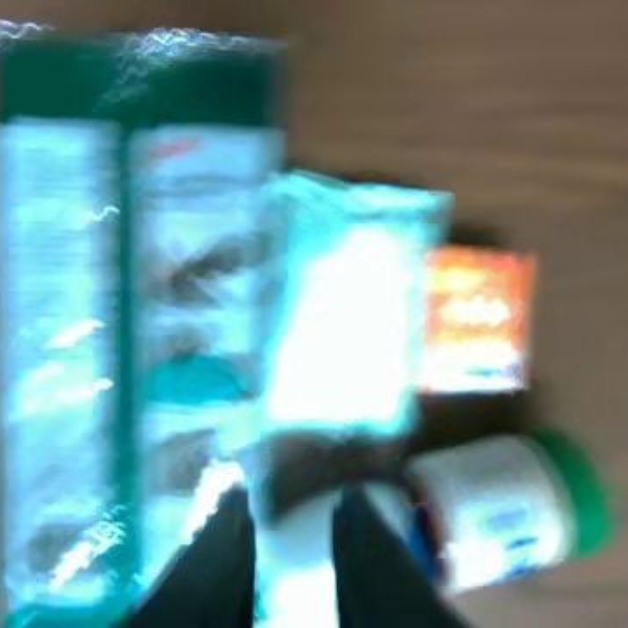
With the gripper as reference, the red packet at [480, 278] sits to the right.
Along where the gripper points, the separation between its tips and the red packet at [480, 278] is 198 millimeters.
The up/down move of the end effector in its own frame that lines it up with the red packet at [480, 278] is 38 millimeters down.
